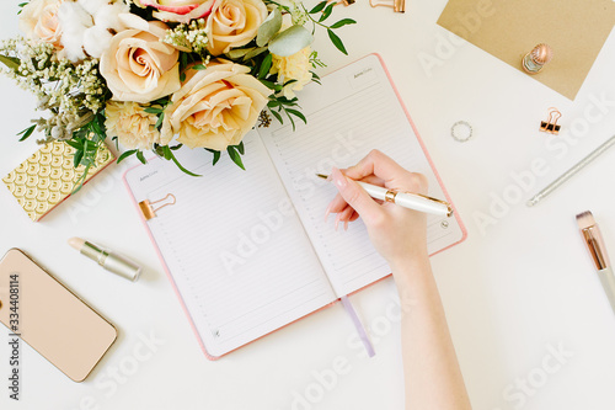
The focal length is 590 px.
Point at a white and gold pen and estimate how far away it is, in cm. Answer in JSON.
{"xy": [405, 198], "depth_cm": 54.1}
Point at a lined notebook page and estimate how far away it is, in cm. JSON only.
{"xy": [341, 144], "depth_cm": 61.9}
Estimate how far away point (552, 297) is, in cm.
61.0
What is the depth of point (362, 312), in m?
0.615
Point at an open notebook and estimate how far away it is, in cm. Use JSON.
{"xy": [279, 212], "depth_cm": 60.9}
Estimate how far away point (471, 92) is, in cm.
63.1
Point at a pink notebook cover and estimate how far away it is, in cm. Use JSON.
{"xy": [330, 304], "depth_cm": 60.8}
